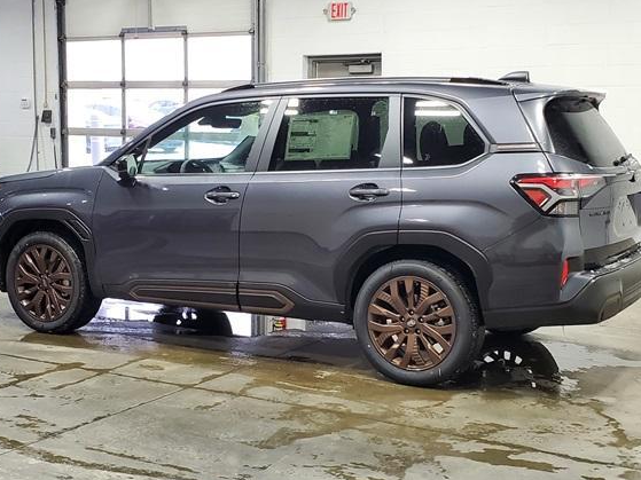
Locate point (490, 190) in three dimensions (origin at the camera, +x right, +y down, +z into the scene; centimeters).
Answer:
(91, -26, 437)

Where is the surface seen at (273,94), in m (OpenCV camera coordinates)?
(-0.30, -0.92, 5.16)

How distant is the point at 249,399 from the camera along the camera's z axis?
4.46 metres

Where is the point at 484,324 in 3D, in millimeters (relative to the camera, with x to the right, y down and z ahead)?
(912, 472, 4555)

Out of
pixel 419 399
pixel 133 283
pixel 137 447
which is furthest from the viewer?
pixel 133 283

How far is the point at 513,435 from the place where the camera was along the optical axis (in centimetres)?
393

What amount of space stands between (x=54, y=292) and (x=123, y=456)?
2458 mm

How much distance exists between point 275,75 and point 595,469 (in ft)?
26.8

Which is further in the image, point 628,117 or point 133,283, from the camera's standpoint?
point 628,117

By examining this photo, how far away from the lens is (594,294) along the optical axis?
169 inches

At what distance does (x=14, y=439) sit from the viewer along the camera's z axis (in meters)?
3.83

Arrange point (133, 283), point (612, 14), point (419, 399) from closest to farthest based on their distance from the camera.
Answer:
point (419, 399) < point (133, 283) < point (612, 14)

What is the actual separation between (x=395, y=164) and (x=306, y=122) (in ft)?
2.24

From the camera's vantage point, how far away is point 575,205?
4.25 metres

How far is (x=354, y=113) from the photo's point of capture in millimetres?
4900

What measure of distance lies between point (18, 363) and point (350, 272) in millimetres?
2192

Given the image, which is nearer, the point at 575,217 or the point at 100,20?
the point at 575,217

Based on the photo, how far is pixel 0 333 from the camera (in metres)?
5.93

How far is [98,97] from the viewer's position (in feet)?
42.0

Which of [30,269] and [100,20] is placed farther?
[100,20]

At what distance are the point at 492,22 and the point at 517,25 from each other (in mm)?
295

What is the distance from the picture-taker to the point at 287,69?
35.2 ft

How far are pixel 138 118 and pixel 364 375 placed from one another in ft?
28.2
